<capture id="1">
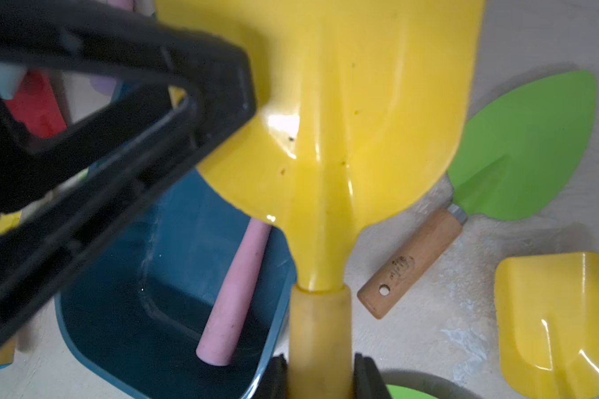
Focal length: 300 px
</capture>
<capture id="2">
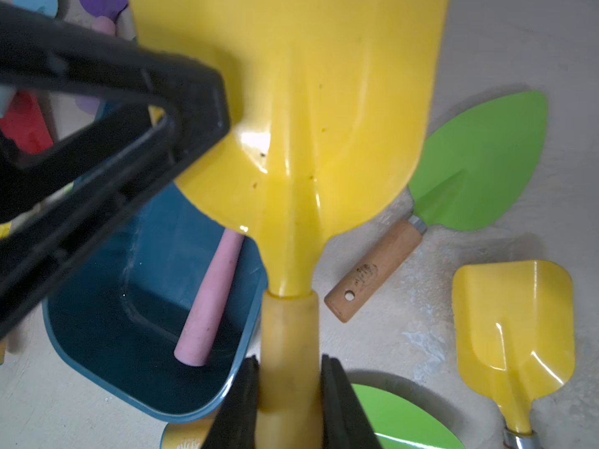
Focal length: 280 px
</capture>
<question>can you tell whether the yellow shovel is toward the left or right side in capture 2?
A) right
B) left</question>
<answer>A</answer>
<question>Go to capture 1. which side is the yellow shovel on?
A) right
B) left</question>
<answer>A</answer>
